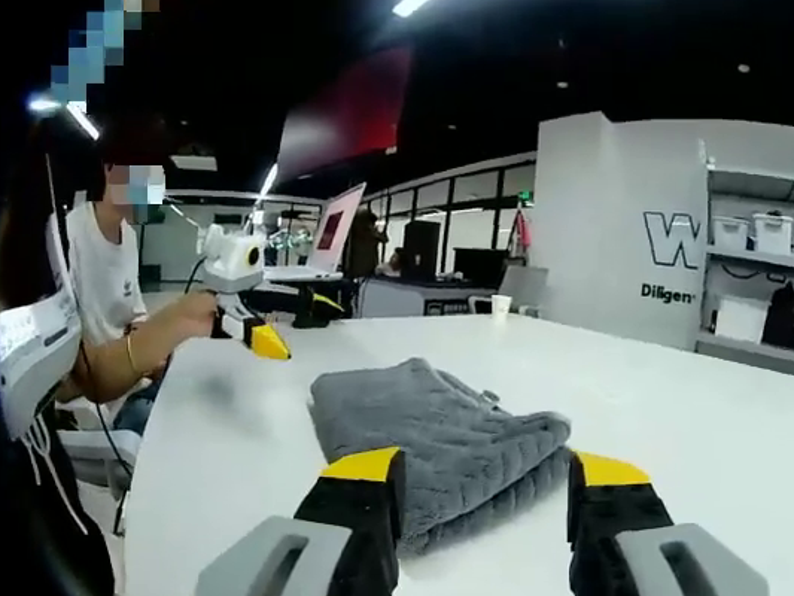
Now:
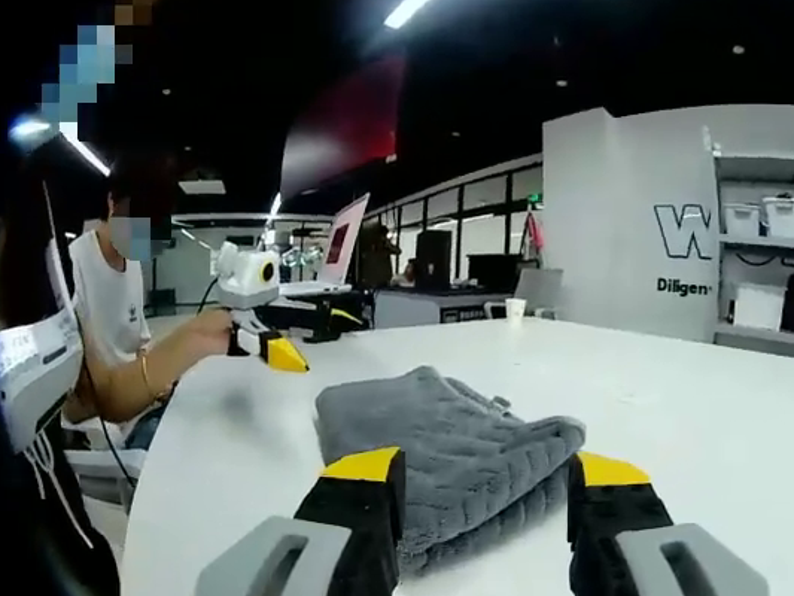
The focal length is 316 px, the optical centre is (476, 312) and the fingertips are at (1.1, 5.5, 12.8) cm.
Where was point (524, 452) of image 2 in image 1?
[516, 443]
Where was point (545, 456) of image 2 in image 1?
[535, 448]
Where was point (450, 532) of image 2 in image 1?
[450, 514]
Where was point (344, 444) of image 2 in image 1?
[340, 429]
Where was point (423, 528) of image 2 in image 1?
[425, 509]
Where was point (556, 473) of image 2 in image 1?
[543, 463]
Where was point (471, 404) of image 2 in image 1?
[462, 397]
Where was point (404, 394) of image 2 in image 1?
[397, 384]
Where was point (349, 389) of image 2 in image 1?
[342, 377]
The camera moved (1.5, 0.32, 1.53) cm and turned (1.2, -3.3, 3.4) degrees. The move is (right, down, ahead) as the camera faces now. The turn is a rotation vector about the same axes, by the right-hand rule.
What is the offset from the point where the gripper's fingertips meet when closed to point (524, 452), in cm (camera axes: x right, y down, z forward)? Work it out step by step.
In image 1: (516, 443)
Lens distortion: small
With the camera's turn undone = (516, 443) rotated by (-1.2, 3.3, -3.4) degrees = (543, 449)
Parallax in x = 543 − 524 = 19 px
Pixels from centre = 543 − 476 = 67 px
Depth = (focal length × move right − pixels from centre × move ahead) ÷ parallax = (316 × 1.5 − 67 × 1.53) ÷ 19 = (474 − 102.51) ÷ 19 = 371.49 ÷ 19 = 19.6 cm
Right of the camera ≈ 3.2 cm
Down from the camera ≈ 9.4 cm
Offset = (right, down, depth) − fingertips = (3.2, 9.4, 19.6) − (1.1, 5.5, 12.8) = (2.1, 3.9, 6.8) cm
Between the fingers? no
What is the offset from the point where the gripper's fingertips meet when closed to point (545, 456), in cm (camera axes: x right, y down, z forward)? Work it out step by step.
In image 1: (535, 448)
Lens distortion: small
With the camera's turn undone = (535, 448) rotated by (-1.2, 3.3, -3.4) degrees = (563, 453)
Parallax in x = 563 − 545 = 18 px
Pixels from centre = 563 − 476 = 87 px
Depth = (focal length × move right − pixels from centre × move ahead) ÷ parallax = (316 × 1.5 − 87 × 1.53) ÷ 18 = (474 − 133.11) ÷ 18 = 340.89 ÷ 18 = 18.9 cm
Right of the camera ≈ 4.6 cm
Down from the camera ≈ 9.5 cm
Offset = (right, down, depth) − fingertips = (4.6, 9.5, 18.9) − (1.1, 5.5, 12.8) = (3.5, 4.0, 6.1) cm
Between the fingers? no
